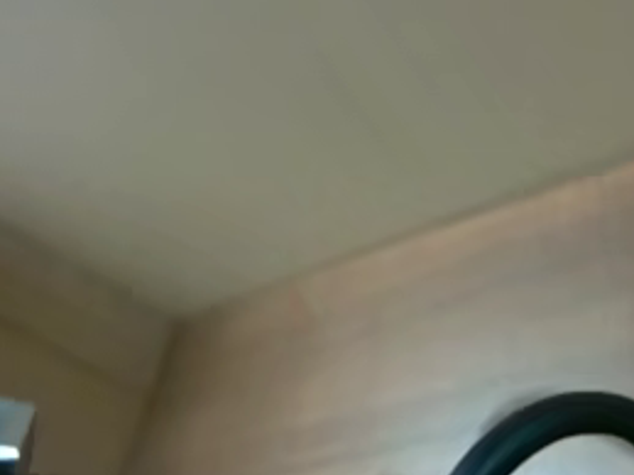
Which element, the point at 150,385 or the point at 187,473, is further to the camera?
the point at 150,385

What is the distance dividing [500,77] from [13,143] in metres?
0.514

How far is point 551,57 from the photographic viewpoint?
61.2cm

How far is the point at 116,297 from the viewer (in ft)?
3.620

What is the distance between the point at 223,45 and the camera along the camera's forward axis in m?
0.691

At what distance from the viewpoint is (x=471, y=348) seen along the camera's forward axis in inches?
27.64

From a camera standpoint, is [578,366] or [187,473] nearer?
[578,366]

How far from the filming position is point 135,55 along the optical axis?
0.725 metres

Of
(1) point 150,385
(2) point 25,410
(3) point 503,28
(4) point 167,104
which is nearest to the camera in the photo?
(2) point 25,410

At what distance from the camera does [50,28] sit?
28.52 inches

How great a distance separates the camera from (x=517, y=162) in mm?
725

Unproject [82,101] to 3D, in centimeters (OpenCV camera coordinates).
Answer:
(-21.5, -12.5, 79.7)

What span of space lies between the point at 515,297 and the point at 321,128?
0.236 m

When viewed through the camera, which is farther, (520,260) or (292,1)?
(520,260)

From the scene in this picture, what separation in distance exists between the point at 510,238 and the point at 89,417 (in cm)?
60.6

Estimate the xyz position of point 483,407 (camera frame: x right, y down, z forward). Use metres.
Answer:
(0.142, 0.144, 0.653)

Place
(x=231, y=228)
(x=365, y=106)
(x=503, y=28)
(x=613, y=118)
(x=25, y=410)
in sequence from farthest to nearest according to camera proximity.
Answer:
(x=231, y=228) → (x=365, y=106) → (x=613, y=118) → (x=503, y=28) → (x=25, y=410)

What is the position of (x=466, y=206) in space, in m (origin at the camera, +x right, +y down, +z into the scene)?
(0.152, -0.031, 0.795)

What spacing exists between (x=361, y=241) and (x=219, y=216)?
16.0 cm

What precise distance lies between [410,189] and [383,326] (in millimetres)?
142

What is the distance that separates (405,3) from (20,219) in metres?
0.596

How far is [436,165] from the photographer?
756mm

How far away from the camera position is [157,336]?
113.1cm
